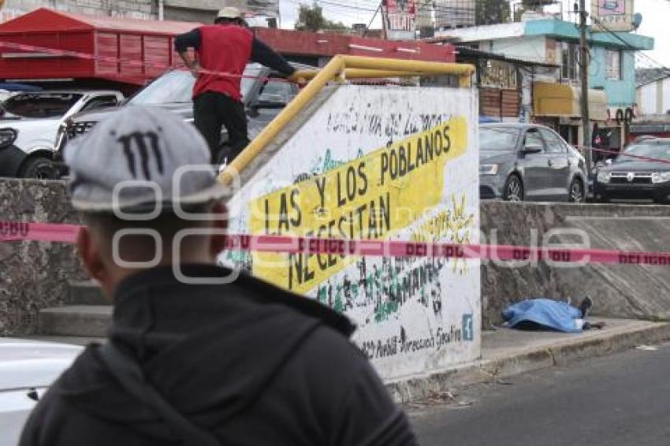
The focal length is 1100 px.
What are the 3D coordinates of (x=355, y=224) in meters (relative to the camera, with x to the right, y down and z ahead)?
(0.15, 0.01, 7.93)

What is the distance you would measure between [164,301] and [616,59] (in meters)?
59.7

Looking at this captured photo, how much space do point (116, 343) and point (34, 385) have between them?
1.66 metres

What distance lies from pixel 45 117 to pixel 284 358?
42.5 ft

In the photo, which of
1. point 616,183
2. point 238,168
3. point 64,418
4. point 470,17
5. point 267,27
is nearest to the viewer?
point 64,418

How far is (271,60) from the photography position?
9.77 m

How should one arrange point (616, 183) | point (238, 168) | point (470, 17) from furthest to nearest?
point (470, 17) > point (616, 183) > point (238, 168)

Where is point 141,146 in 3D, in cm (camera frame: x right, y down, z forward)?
(-32, -13, 181)

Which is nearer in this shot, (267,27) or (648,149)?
(648,149)

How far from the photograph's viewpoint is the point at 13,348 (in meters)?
3.60

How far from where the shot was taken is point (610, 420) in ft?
24.6

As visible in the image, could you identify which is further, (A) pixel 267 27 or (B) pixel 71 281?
(A) pixel 267 27

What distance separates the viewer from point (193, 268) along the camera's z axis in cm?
184

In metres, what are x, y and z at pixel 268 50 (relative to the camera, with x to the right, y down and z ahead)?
(-0.59, -1.53, 9.73)

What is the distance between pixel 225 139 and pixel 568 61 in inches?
1765

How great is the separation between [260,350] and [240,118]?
27.1 feet

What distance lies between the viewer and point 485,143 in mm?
18109

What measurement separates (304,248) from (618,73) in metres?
54.0

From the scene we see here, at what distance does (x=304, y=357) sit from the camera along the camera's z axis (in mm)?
1708

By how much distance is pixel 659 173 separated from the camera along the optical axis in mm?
22375

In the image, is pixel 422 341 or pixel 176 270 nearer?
pixel 176 270

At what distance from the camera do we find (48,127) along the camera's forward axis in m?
13.1

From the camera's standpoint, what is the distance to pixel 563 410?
7.83 m
